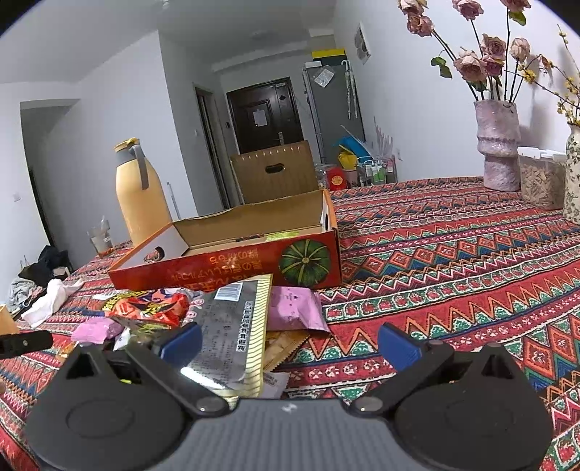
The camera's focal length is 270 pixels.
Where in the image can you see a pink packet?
<294, 308>

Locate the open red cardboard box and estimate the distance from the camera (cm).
<232, 264>, 29.9 centimetres

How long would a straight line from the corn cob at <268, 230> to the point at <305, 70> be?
There isn't a corn cob in this view.

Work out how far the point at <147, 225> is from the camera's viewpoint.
Approximately 65.7 centimetres.

